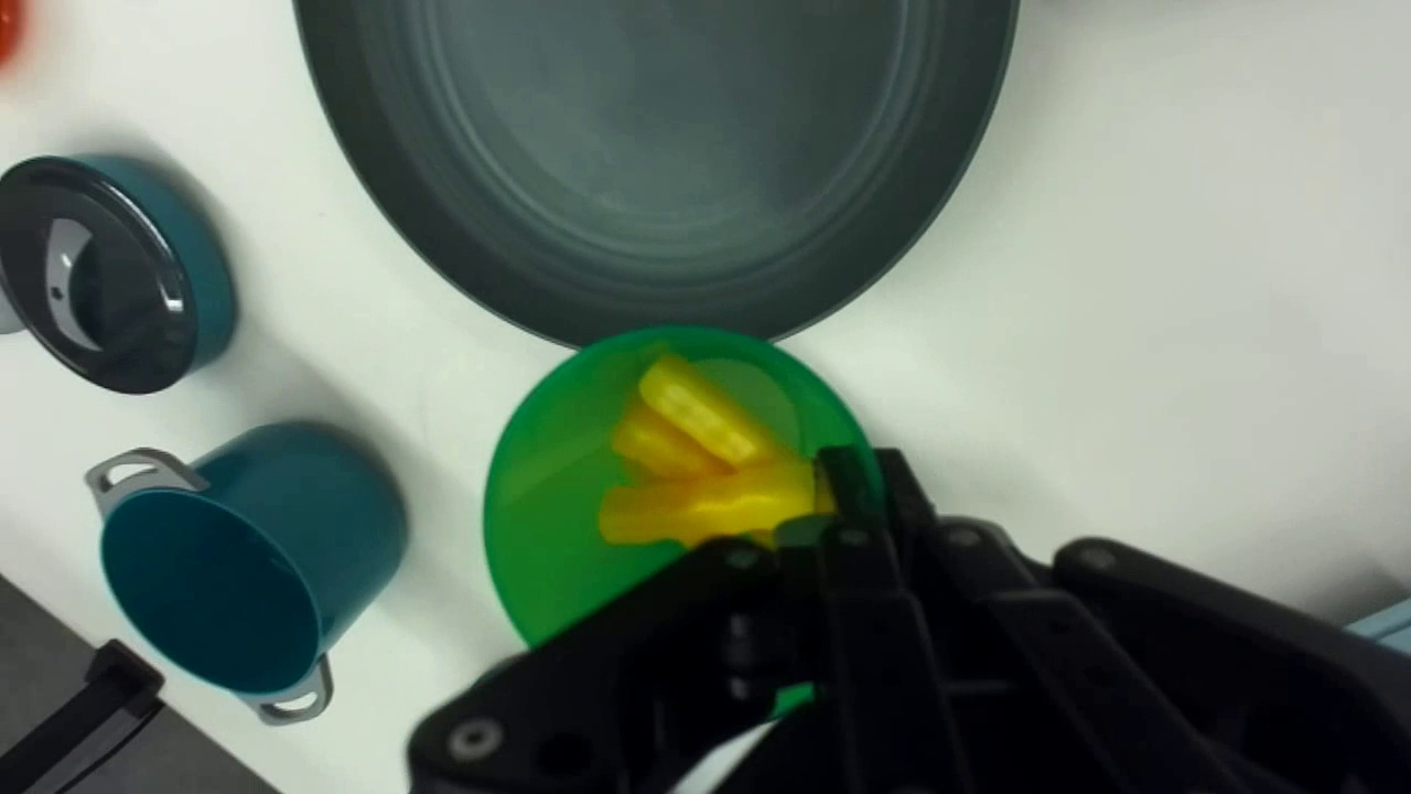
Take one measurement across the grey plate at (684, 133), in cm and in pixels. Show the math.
True size ≈ 22.8 cm
Edge pixels: (357, 173), (962, 173)
Apparent size = 962 - 357 = 605 px
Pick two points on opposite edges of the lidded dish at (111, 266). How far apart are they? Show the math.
True size ≈ 10.4 cm
Edge pixels: (118, 174), (118, 392)
Apparent size = 392 - 174 = 218 px
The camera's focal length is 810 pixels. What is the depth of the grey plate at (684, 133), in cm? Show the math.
Distance from the camera = focal length * true size / apparent size = 810 * 22.8 / 605 = 30.5 cm
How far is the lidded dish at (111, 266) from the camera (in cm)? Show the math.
Distance from the camera = focal length * true size / apparent size = 810 * 10.4 / 218 = 38.6 cm
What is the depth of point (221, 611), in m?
0.403
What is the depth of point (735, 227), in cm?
32.1
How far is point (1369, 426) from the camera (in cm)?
30.2
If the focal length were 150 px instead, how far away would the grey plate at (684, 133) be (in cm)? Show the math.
Distance from the camera = focal length * true size / apparent size = 150 * 22.8 / 605 = 5.7 cm
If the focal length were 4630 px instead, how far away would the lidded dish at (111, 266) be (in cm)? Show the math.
Distance from the camera = focal length * true size / apparent size = 4630 * 10.4 / 218 = 220.9 cm
